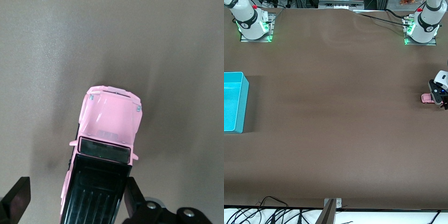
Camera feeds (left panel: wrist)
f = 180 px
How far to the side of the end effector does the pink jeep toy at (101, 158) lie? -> Roughly 0.020 m to the right.
